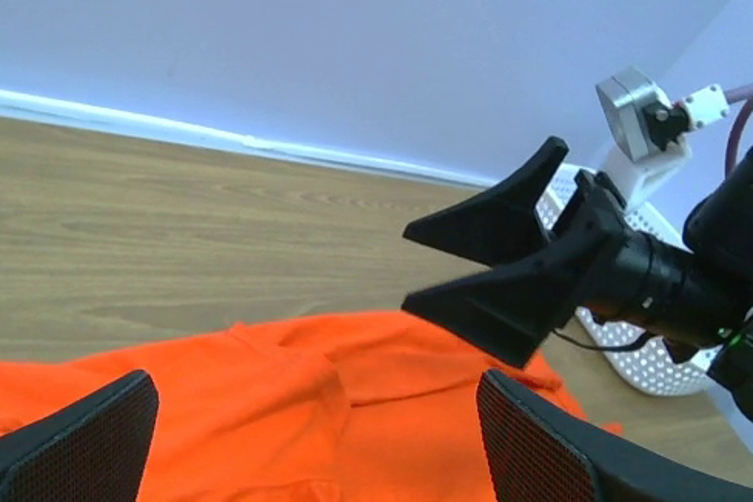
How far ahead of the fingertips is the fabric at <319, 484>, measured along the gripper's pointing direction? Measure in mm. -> Approx. 93 millimeters.
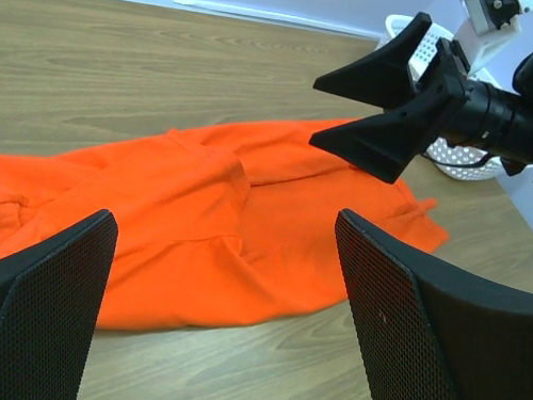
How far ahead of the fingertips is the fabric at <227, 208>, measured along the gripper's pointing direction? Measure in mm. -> Approx. 178 millimeters.
